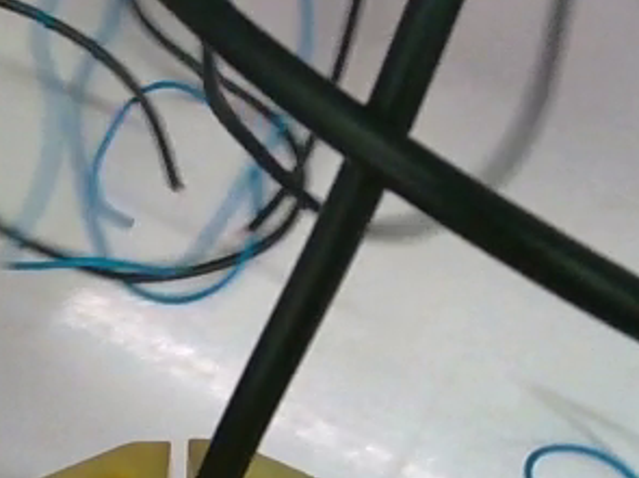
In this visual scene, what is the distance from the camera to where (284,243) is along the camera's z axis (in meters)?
0.244

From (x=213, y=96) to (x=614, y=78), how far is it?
0.331 feet

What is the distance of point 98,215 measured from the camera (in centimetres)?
25.2

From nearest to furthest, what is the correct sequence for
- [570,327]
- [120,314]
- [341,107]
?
1. [341,107]
2. [570,327]
3. [120,314]

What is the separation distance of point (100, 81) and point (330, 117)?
0.202 metres

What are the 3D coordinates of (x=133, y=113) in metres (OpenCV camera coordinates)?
(-0.055, -0.037, 0.245)

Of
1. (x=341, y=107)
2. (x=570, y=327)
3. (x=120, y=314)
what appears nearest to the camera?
(x=341, y=107)

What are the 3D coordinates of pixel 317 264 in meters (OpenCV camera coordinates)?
(0.000, 0.002, 0.063)

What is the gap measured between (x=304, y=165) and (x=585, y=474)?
11.0 cm

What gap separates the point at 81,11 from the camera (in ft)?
0.791

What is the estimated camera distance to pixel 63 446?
270 mm

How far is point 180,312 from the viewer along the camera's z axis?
254mm

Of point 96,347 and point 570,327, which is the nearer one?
point 570,327

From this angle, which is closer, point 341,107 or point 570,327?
point 341,107

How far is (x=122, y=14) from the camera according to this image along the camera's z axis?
0.784ft

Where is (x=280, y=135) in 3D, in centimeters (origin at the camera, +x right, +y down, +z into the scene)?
(-1.1, -2.9, 23.8)

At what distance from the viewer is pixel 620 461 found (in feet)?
0.785

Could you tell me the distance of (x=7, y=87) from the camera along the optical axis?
0.250 m

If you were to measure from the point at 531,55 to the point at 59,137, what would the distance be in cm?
13.5

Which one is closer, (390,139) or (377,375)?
(390,139)

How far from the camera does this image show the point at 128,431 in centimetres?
26.4

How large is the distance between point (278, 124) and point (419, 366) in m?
0.077

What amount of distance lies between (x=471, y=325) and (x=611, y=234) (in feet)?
0.138
